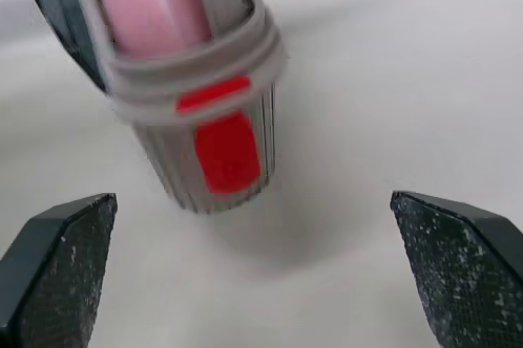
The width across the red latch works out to 1.7 cm.
